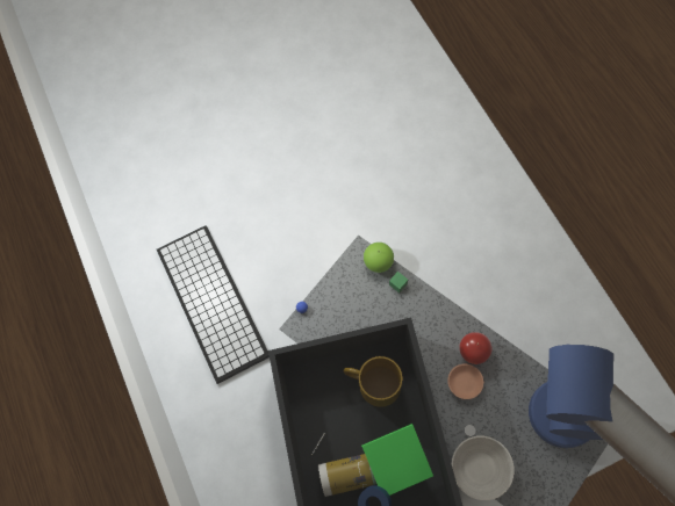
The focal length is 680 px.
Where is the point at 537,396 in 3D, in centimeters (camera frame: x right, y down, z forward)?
(41.2, 29.6, 140.1)

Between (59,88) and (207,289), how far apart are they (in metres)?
0.722

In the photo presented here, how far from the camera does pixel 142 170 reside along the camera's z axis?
1691 millimetres

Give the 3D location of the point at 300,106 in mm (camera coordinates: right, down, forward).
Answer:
(-95, -375, 1733)

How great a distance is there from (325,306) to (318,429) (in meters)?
0.272

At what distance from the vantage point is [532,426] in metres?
1.405

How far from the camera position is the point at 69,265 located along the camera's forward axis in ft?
8.553

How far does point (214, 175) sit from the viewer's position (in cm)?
167.3

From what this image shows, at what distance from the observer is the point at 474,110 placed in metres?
1.698

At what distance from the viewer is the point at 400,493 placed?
4.518 feet

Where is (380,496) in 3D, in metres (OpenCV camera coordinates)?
(0.083, 0.468, 1.305)

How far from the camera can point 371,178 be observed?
5.401 ft

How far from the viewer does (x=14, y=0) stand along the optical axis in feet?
6.285

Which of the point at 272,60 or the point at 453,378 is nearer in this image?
the point at 453,378

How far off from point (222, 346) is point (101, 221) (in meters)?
0.450

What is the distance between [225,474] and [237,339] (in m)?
0.284

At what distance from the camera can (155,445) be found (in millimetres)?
1300

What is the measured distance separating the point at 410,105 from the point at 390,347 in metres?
0.627

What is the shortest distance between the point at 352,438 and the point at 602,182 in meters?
1.671
